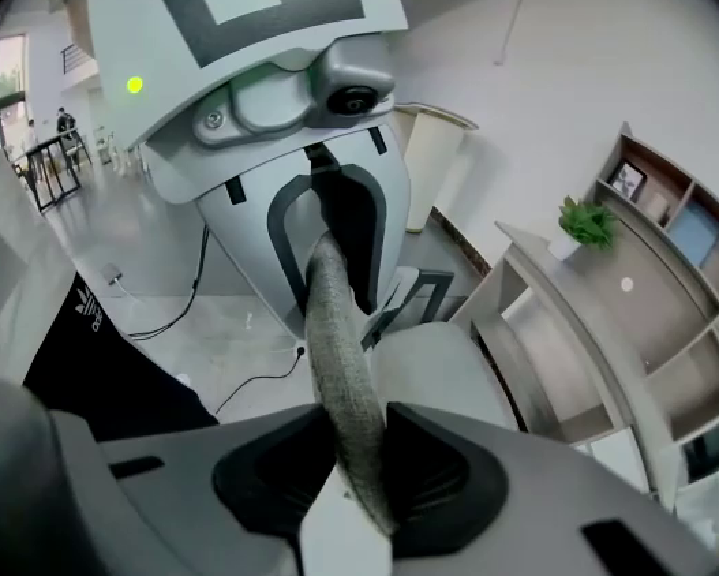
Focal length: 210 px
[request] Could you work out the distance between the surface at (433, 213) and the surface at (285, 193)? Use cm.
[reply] 184.8 centimetres
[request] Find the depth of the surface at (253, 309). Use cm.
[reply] 81.6 centimetres
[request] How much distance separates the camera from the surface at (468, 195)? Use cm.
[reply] 130.7 centimetres
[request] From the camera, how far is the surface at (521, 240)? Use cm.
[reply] 57.5 centimetres
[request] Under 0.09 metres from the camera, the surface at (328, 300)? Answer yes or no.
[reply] No
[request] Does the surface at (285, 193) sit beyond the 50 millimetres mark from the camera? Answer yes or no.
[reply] Yes
